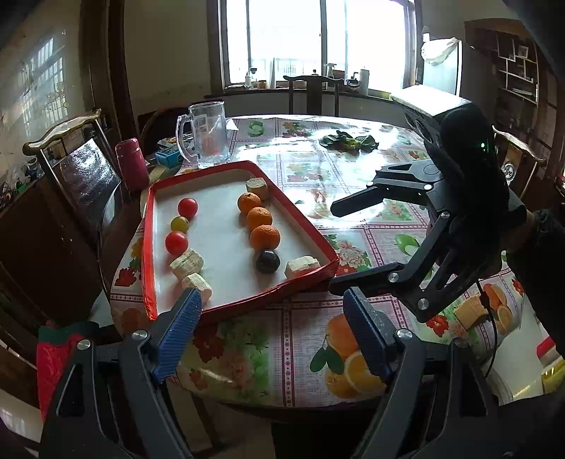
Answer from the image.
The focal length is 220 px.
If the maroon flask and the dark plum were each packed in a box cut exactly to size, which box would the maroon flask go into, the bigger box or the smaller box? The bigger box
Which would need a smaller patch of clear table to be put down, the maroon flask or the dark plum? The dark plum
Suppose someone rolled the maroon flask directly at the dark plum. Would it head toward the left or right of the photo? Right
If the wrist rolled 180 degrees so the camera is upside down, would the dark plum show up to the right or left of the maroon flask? Left
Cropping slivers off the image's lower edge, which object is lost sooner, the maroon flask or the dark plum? The dark plum
